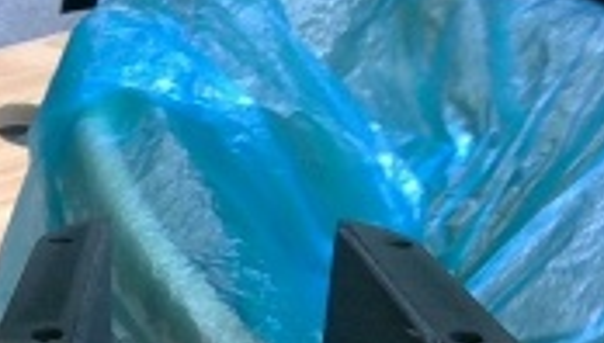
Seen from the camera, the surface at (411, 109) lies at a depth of 240 millimetres.
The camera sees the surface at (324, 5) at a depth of 237 millimetres.
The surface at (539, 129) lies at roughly 245 millimetres from the camera.
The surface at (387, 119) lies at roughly 236 millimetres from the camera.
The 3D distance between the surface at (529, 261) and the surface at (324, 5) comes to 95 millimetres.
